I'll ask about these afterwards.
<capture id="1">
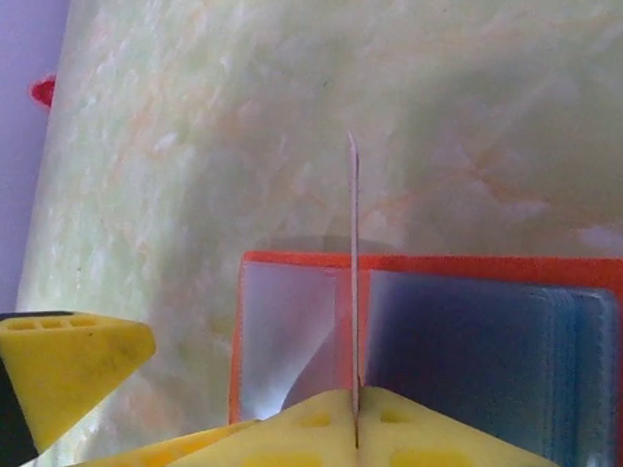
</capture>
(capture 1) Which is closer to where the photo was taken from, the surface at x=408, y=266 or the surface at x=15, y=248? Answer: the surface at x=408, y=266
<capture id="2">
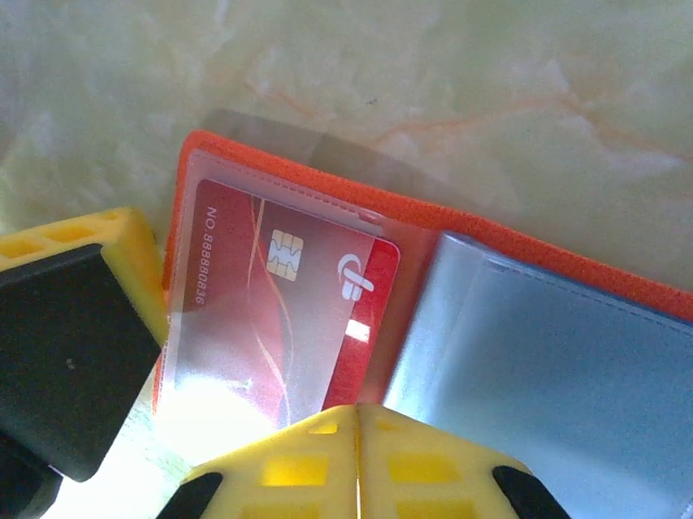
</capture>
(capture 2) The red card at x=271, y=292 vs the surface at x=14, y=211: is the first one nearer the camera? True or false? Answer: true
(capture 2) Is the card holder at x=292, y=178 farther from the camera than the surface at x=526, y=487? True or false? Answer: true
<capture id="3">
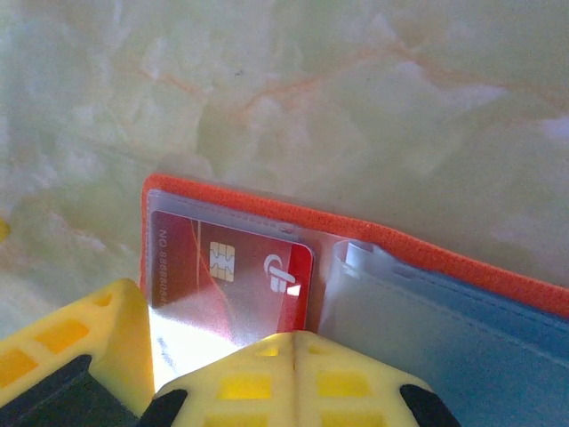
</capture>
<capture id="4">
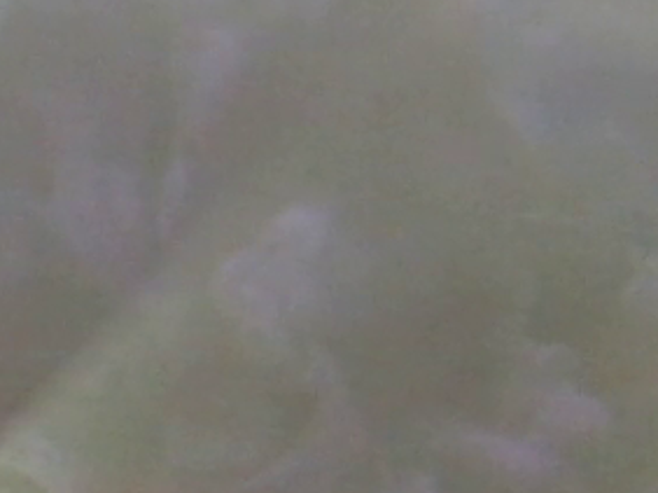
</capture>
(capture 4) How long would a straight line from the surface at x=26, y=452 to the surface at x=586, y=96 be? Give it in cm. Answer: around 6.8 cm
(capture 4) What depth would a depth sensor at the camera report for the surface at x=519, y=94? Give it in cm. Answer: around 9.5 cm
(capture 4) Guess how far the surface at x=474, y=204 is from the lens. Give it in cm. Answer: around 9.6 cm
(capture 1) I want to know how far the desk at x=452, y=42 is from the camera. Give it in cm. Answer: around 13.9 cm
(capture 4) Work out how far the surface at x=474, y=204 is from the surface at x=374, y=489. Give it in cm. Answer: around 3.1 cm
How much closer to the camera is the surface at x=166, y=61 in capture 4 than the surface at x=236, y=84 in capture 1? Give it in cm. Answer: 14.0 cm
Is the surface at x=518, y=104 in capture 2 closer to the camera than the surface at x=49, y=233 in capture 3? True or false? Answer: true
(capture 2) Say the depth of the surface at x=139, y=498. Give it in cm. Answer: around 17.0 cm
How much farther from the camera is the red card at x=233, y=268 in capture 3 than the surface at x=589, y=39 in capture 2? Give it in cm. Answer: 2.4 cm
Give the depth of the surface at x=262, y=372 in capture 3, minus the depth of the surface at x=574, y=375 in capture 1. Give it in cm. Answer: -2.9 cm
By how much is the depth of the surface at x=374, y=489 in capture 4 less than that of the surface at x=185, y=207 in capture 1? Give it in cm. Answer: 16.1 cm
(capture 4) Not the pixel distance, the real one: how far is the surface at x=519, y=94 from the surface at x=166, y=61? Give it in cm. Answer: around 3.7 cm
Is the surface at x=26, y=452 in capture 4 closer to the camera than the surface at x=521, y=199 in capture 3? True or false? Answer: false
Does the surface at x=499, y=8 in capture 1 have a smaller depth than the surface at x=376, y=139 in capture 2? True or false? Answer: false
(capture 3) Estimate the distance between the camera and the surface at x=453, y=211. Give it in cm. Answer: around 7.6 cm
